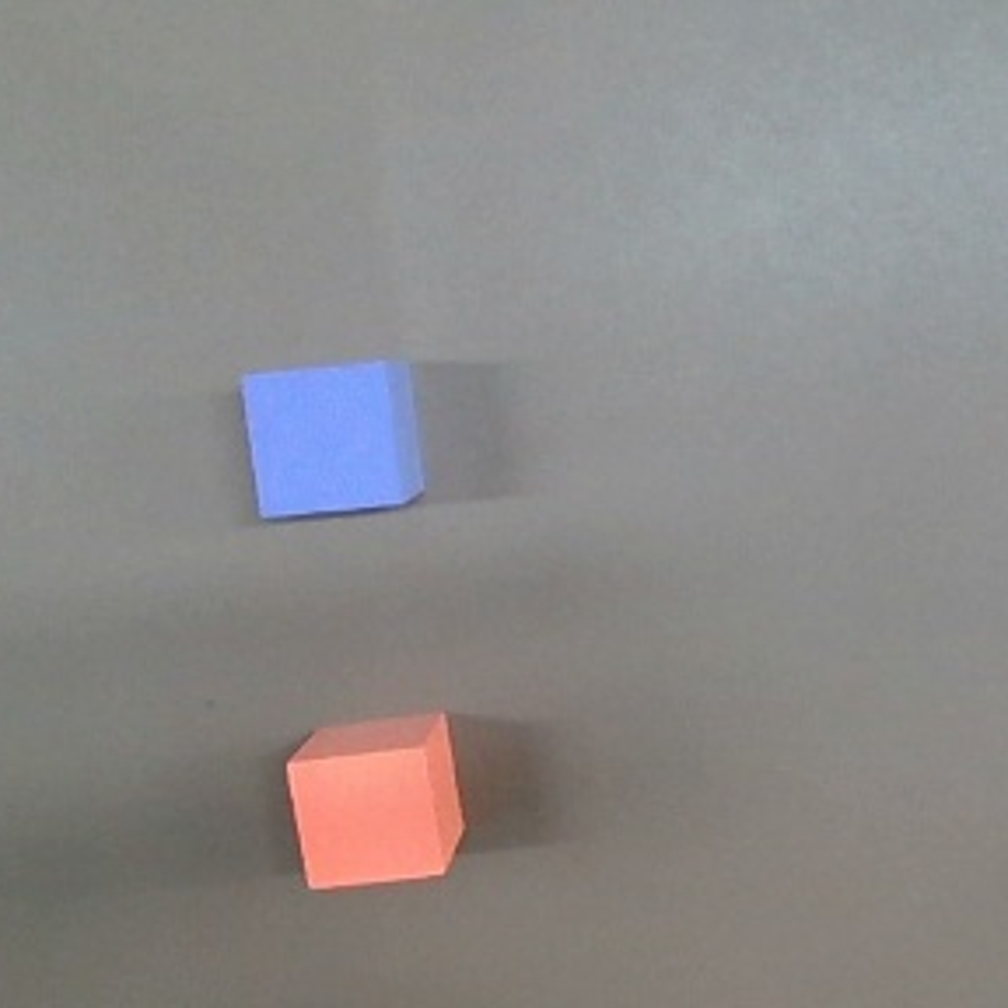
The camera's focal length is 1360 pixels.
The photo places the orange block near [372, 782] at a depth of 59.1 centimeters.
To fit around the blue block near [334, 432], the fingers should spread 6.9 centimeters.
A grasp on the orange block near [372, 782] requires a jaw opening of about 7.0 centimeters.
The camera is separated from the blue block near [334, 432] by 55.9 centimeters.
